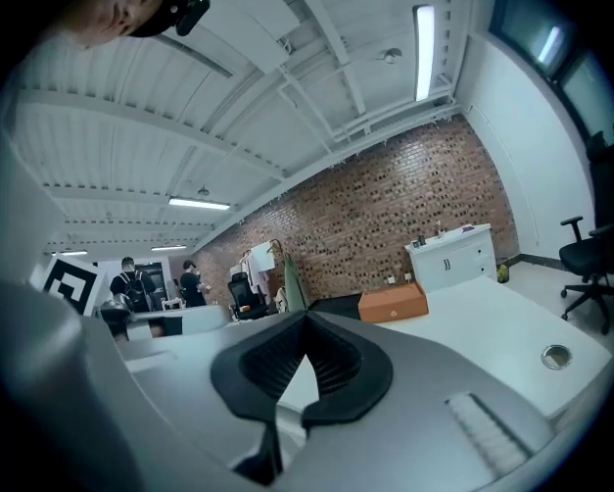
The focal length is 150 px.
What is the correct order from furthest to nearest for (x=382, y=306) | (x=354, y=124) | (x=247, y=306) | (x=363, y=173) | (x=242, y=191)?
(x=242, y=191) → (x=247, y=306) → (x=363, y=173) → (x=354, y=124) → (x=382, y=306)

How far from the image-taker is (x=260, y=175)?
2.70 m

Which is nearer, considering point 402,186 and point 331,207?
point 402,186

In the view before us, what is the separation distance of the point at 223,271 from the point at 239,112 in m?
4.01

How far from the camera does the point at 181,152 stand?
57.43 inches

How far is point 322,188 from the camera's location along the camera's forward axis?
7.885 feet

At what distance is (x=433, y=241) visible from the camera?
1.53m

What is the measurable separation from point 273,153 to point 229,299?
408.4 centimetres

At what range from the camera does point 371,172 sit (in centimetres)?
199.1

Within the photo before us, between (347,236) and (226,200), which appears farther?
(226,200)

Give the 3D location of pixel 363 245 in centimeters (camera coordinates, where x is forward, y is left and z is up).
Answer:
(213.6, -85.3, 0.4)

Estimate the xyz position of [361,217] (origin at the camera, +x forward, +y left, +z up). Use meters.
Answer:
(2.121, -0.827, 0.433)

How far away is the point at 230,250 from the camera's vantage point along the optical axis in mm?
3785

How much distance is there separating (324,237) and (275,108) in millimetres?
1999

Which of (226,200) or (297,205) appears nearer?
(297,205)

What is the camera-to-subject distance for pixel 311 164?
2.47m

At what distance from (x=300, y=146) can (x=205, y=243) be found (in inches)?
175.51

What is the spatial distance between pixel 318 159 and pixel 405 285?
262.7cm

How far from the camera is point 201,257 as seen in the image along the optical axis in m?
4.84

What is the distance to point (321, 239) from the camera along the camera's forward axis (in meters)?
2.47

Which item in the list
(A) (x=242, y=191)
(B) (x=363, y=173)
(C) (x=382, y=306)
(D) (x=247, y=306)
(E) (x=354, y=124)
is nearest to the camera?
(C) (x=382, y=306)

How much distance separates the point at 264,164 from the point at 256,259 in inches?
67.76

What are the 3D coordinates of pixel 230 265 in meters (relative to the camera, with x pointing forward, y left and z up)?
(3.838, 2.119, -0.543)
